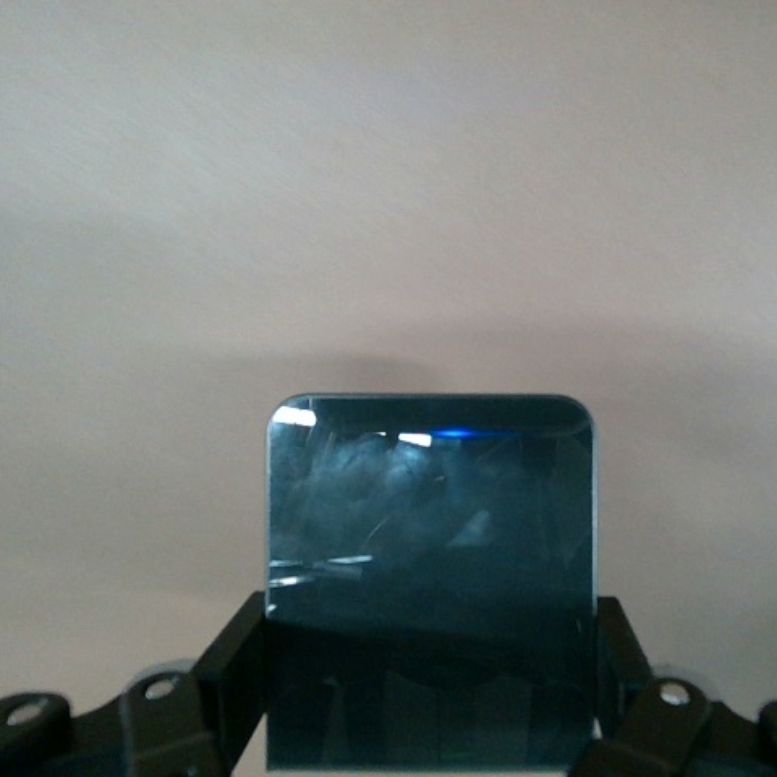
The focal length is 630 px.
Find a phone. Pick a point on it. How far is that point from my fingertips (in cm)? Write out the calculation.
Where the fingertips would meet: pixel (440, 619), depth ≈ 16.4 cm
Phone: pixel (433, 583), depth ≈ 13.8 cm
Ahead = object depth − fingertip depth = 13.8 − 16.4 = -2.6 cm
Right of the fingertips ≈ 0.0 cm
Down from the fingertips ≈ -1.7 cm
Total distance = √(ahead² + right² + down²) = √((-2.6)² + 0.0² + (-1.7)²) = 3.1 cm
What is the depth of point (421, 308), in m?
0.209
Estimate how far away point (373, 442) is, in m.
0.139
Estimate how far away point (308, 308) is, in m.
0.208
